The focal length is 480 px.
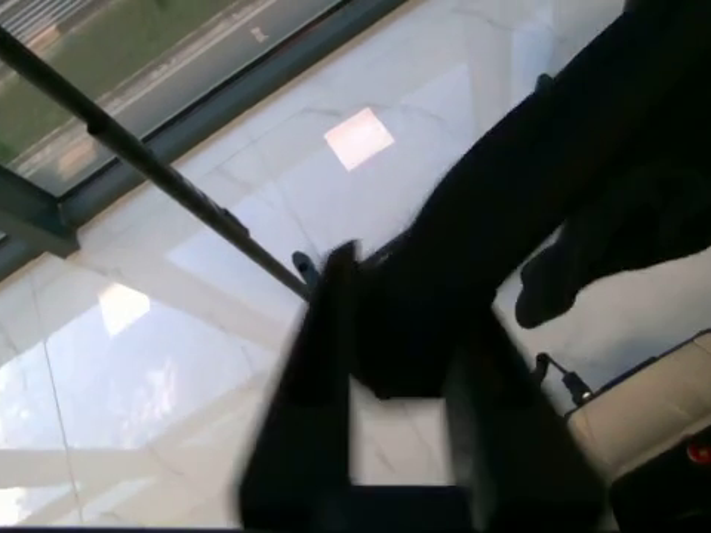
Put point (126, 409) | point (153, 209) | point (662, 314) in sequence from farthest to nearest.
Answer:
1. point (153, 209)
2. point (126, 409)
3. point (662, 314)

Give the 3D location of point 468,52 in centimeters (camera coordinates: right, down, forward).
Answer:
(31.2, -59.4, 135.1)

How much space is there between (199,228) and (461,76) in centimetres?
83.8

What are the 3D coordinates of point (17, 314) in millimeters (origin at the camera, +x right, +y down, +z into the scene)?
(-1014, 145, 1415)

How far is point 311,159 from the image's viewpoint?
1.356m

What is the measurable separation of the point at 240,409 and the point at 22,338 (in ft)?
2.453

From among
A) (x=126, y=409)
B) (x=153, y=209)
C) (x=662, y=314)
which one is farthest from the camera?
(x=153, y=209)

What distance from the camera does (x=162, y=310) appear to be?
1.284 meters

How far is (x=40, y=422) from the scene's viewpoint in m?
1.256

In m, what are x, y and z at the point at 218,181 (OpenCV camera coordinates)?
(-0.405, -0.248, 1.412)

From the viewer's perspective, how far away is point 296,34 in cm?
145.3

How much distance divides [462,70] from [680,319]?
0.818m

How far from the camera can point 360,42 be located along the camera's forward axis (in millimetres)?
1468

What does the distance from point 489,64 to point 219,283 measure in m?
0.935

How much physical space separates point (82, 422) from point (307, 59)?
3.898 ft

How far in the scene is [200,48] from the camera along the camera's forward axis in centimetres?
133.3

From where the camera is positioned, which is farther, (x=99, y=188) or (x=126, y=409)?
(x=99, y=188)

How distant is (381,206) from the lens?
1.245 m

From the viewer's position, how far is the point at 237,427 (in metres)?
1.119

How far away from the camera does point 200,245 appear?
1.334m

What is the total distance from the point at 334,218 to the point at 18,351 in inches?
38.93

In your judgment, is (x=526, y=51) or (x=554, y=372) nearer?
(x=554, y=372)

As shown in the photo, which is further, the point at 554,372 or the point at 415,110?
the point at 415,110
